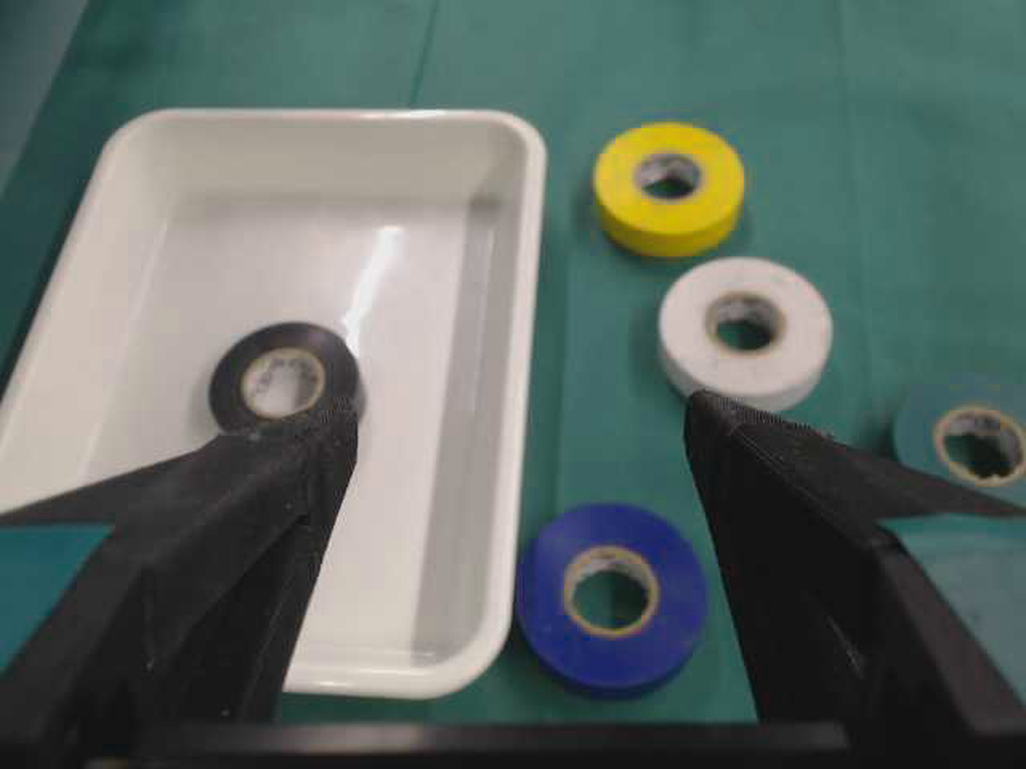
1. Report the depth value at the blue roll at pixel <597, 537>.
About 41.1cm.
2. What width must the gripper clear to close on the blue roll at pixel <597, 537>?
It's about 7.5cm across.
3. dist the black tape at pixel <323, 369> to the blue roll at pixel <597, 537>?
I'd say 14.5cm.
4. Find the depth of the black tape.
Roughly 45.8cm.
